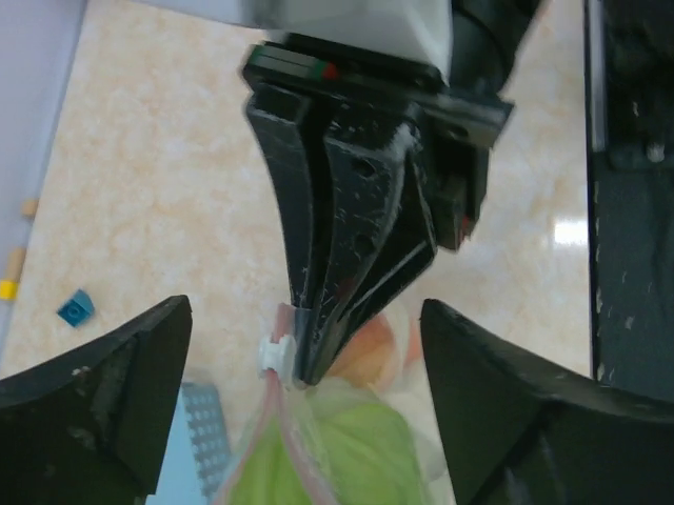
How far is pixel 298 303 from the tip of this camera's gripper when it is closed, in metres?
0.028

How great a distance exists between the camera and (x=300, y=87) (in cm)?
12.8

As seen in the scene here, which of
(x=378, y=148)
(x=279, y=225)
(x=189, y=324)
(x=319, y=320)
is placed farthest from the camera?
(x=279, y=225)

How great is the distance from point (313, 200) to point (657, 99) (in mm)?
433

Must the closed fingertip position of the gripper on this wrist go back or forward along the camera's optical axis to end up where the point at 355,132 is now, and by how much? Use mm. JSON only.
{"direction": "back", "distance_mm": 29}

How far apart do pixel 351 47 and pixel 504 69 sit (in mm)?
72

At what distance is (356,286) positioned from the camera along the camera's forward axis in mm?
162

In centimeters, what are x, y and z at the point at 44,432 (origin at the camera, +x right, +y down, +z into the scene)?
(-4.2, 2.6, 6.1)

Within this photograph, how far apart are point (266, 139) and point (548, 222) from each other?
0.380m

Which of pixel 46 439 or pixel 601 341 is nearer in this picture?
pixel 46 439

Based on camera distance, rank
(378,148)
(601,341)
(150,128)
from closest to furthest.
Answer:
(378,148), (601,341), (150,128)

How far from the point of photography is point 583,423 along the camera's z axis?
2.40 inches

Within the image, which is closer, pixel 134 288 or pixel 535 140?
pixel 535 140

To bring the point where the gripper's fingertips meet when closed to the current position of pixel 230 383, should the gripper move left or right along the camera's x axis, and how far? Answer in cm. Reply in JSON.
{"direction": "left", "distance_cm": 10.6}

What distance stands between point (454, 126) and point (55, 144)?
2.357ft

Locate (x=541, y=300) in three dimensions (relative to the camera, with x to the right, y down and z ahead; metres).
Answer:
(0.188, 0.044, 0.434)

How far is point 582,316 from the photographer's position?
0.422 m

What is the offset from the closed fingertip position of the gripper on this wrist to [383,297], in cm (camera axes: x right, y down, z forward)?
(3.1, -0.1, 4.3)

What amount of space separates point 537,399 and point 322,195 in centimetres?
9.6

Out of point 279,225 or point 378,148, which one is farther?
point 279,225

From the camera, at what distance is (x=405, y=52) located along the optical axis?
11.7 cm

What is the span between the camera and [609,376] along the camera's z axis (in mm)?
404

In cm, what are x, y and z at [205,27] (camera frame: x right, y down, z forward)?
(-18.6, -31.9, 62.9)

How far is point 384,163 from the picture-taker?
4.66 inches

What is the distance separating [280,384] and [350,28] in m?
0.128

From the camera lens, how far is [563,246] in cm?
44.0

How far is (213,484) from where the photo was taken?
0.414 m
